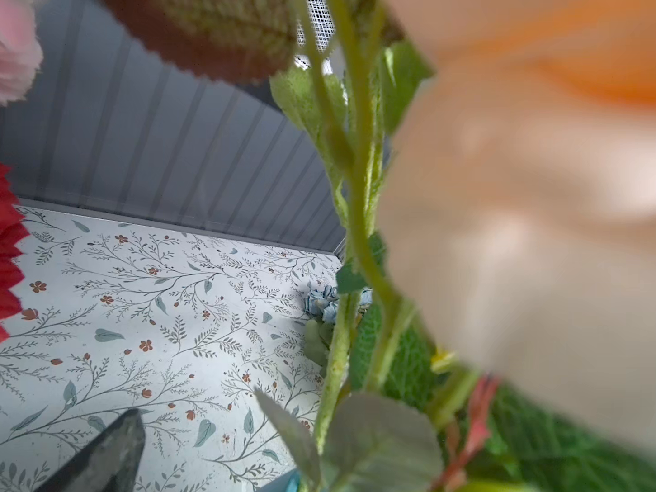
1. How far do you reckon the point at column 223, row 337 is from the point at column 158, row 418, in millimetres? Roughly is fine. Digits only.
146
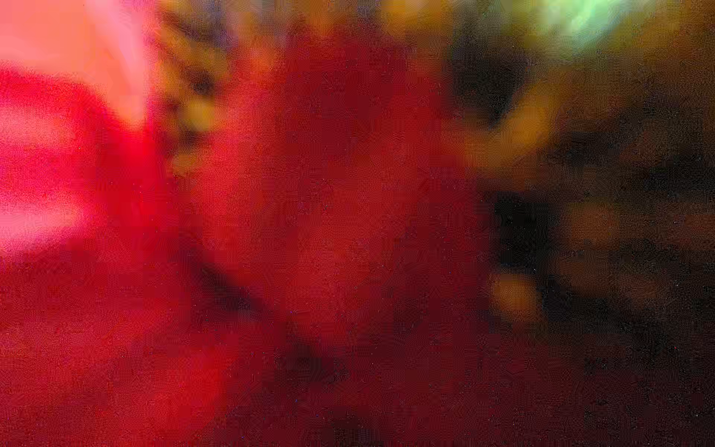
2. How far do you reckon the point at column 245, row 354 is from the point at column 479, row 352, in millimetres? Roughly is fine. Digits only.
59
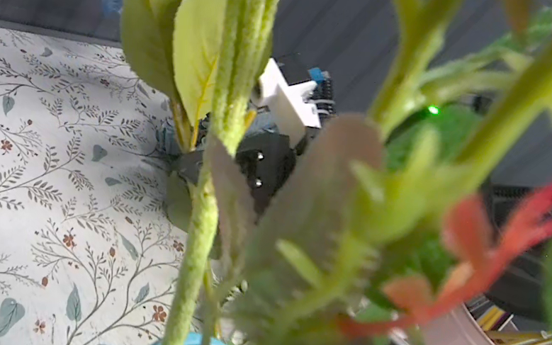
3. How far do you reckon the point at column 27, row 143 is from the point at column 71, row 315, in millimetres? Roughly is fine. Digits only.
178
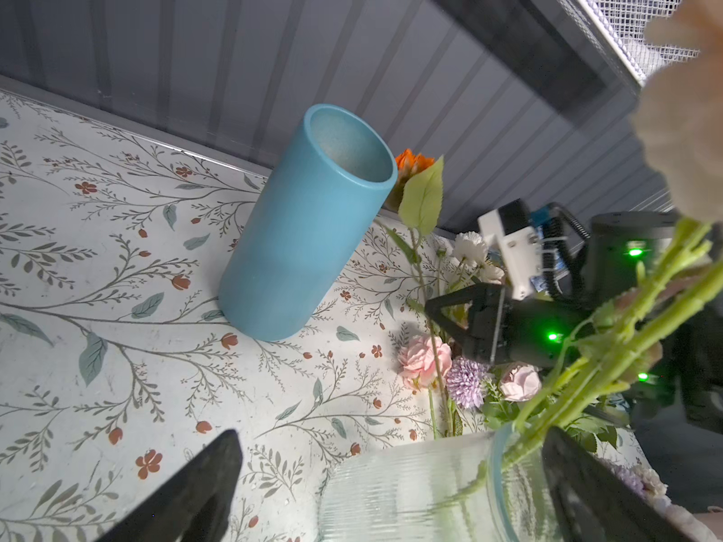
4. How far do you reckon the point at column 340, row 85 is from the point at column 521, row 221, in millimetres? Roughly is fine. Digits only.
291
